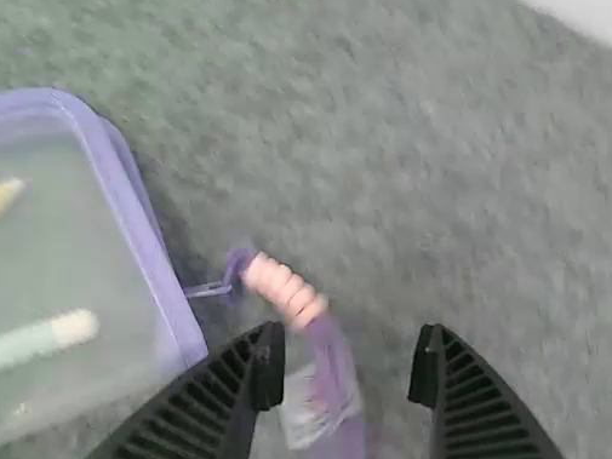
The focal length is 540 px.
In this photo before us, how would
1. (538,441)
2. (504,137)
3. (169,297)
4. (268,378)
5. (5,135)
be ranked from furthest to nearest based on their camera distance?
(504,137) → (5,135) → (169,297) → (268,378) → (538,441)

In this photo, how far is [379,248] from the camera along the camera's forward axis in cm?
27.4

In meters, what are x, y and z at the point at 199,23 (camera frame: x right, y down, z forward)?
(-0.054, -0.106, 0.289)

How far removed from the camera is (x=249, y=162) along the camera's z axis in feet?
0.888

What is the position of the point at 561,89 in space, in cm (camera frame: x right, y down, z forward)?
(16.7, -9.2, 35.4)

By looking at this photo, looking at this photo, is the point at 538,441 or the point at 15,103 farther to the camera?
the point at 15,103

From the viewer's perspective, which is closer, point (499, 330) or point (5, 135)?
point (5, 135)

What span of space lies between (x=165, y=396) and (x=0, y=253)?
0.516ft

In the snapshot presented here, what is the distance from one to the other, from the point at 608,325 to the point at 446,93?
0.162 meters

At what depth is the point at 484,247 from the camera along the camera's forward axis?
29.2cm

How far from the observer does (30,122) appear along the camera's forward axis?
0.807 ft

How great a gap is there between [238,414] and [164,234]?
156mm

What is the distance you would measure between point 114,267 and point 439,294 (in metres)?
0.155

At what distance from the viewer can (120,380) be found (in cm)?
22.0

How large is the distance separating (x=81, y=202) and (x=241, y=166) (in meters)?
0.073

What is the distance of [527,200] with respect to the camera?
312 millimetres

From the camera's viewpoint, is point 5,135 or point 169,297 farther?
point 5,135

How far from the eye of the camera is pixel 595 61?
14.74 inches

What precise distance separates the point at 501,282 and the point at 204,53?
0.641ft

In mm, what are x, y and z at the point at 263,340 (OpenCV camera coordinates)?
(-9, 25, 121)

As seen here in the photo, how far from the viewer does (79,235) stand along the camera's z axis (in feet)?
0.773

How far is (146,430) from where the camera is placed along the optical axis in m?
0.093

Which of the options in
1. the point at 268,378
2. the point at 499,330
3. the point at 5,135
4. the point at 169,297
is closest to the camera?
the point at 268,378
